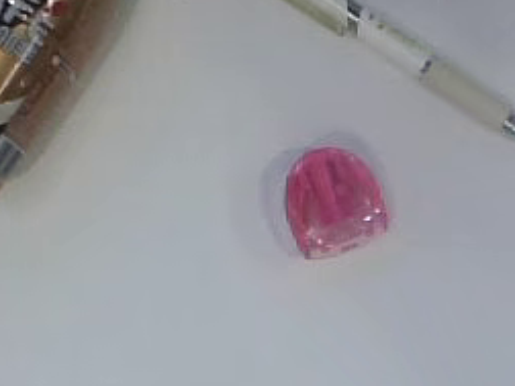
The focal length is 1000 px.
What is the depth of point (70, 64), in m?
0.364
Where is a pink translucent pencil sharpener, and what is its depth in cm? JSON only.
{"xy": [338, 215], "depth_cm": 38.6}
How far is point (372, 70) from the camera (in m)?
0.410
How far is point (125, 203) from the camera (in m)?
0.394
